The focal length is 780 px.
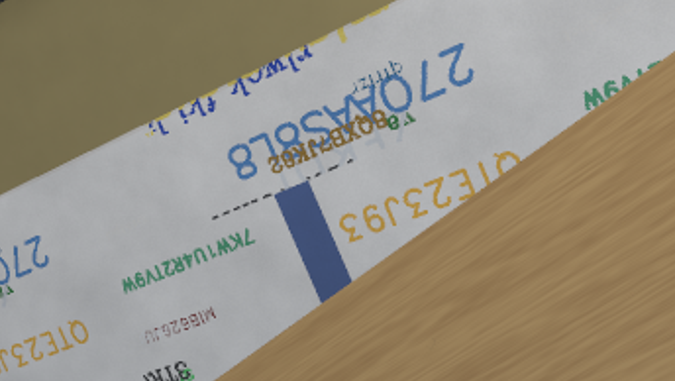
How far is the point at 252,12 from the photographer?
0.997 meters

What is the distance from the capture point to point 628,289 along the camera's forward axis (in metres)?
0.309

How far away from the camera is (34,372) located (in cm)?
39.4

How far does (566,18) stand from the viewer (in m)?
0.297

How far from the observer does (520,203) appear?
1.029ft

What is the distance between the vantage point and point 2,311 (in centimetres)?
39.2

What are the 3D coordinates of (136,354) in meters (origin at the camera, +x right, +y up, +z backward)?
(-0.099, -0.080, -0.375)

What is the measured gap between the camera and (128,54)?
1.054 m

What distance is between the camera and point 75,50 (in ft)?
3.526

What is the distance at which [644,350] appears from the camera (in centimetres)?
31.2

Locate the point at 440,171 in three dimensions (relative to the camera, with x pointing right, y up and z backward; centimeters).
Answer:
(4.2, 0.8, -32.0)
